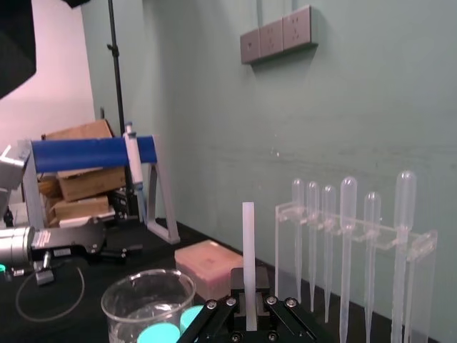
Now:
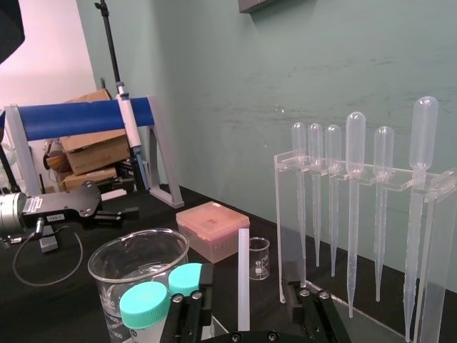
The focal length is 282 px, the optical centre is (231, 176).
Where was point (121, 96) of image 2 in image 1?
[128, 134]
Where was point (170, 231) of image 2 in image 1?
[178, 272]
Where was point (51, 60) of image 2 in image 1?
[54, 88]
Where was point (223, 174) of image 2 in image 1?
[217, 209]
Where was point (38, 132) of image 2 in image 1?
[48, 165]
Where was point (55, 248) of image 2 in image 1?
[50, 281]
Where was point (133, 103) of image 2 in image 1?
[139, 141]
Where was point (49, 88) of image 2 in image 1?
[49, 114]
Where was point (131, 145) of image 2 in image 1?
[134, 181]
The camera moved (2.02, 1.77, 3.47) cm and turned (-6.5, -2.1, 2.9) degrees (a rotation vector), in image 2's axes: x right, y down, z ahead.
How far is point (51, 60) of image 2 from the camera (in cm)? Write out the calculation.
Same point in image 1: (54, 88)
Lens distortion: small
With the camera's turn undone = (54, 88) rotated by (6.5, 2.1, -2.9) degrees = (56, 63)
Shift in x = 56 − 51 = 5 px, too small to triangulate
Estimated depth ≈ 228.6 cm
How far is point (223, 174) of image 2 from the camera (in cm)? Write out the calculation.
Same point in image 1: (217, 209)
Lens distortion: small
With the camera's turn undone = (217, 209) rotated by (6.5, 2.1, -2.9) degrees = (228, 177)
Shift in x = 228 − 223 = 5 px, too small to triangulate
Estimated depth ≈ 116.8 cm
